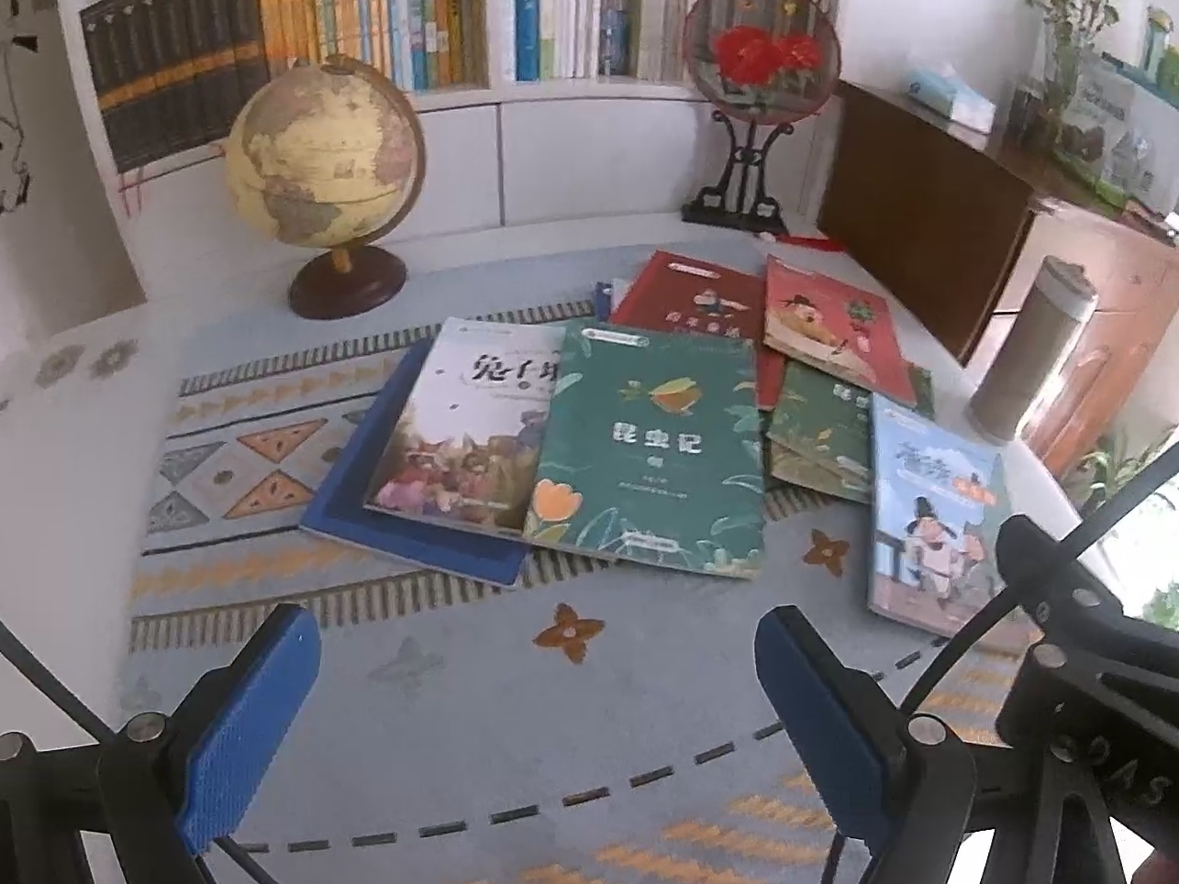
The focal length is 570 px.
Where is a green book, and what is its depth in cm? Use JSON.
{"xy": [654, 451], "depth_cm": 41.4}
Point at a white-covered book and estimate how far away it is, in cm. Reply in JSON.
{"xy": [461, 428], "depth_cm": 44.0}
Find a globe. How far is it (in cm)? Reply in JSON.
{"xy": [324, 158], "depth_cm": 41.6}
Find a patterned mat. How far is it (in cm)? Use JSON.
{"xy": [503, 722], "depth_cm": 30.2}
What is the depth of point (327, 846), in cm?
24.5
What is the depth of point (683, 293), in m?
0.557
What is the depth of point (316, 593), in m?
0.357
